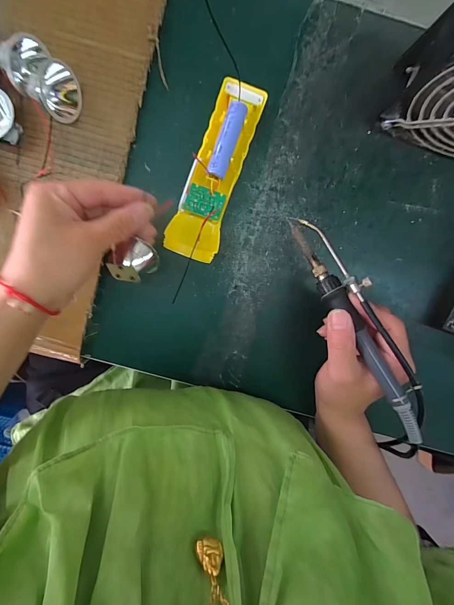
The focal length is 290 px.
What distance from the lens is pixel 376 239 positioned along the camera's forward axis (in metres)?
0.323

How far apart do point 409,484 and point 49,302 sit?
1573mm

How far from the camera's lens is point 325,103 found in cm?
30.0

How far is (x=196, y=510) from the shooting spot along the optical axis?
18.7cm

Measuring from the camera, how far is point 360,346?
0.852 ft

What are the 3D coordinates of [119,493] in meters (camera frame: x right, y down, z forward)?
(-0.067, 0.116, 0.166)

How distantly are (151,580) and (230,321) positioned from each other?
21.8 centimetres

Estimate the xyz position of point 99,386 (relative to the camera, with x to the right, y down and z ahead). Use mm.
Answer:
(-166, 108, 350)

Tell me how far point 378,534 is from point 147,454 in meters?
0.168

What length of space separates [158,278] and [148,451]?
17.1cm

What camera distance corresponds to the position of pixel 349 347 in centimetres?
25.2

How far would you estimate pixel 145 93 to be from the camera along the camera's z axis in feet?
0.913

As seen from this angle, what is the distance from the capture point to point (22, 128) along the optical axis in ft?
0.855

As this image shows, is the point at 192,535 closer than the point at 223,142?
Yes

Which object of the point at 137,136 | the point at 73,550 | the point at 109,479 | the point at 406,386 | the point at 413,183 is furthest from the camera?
the point at 413,183

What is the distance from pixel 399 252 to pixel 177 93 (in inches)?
11.00

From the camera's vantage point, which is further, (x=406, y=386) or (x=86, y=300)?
(x=86, y=300)

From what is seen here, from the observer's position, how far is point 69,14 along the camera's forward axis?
25.8 centimetres

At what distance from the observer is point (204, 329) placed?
0.317 m

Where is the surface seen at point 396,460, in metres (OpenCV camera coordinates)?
(0.693, 0.663, 1.275)

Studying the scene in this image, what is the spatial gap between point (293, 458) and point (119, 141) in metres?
0.326

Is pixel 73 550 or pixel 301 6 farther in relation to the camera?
pixel 301 6

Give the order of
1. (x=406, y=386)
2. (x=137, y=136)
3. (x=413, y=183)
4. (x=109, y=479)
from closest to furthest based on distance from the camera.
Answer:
(x=109, y=479) < (x=406, y=386) < (x=137, y=136) < (x=413, y=183)
